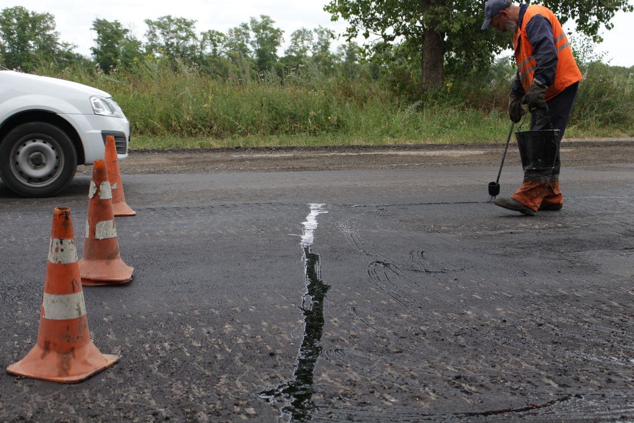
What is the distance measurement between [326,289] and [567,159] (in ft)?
28.6

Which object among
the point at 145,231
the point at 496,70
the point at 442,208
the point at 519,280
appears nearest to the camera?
the point at 519,280

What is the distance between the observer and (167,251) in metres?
4.46

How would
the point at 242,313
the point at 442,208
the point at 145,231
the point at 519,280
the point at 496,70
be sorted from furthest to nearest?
the point at 496,70 > the point at 442,208 > the point at 145,231 > the point at 519,280 > the point at 242,313

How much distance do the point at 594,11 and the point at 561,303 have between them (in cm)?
1527

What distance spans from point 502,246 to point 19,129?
16.2 ft

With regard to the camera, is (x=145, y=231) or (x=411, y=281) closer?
(x=411, y=281)

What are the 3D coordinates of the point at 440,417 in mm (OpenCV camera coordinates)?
(452, 751, 2229)

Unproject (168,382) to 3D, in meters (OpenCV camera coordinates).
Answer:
(-0.60, 0.69, 2.47)

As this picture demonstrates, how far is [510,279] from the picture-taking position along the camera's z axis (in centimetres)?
390

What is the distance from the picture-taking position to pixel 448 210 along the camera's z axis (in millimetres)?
6098

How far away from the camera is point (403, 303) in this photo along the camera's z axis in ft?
11.1

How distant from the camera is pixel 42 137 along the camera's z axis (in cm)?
647

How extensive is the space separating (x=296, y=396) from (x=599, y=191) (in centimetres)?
617

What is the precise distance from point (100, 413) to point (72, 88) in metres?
5.18

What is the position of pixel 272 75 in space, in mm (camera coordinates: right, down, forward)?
(-1134, -3443, 15523)

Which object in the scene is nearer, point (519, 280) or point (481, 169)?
point (519, 280)

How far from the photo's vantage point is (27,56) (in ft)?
99.9

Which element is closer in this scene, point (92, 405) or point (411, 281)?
point (92, 405)

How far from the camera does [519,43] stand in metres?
5.93

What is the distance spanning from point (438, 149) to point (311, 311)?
9257 millimetres

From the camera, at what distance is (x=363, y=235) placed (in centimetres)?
498

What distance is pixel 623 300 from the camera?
354 centimetres
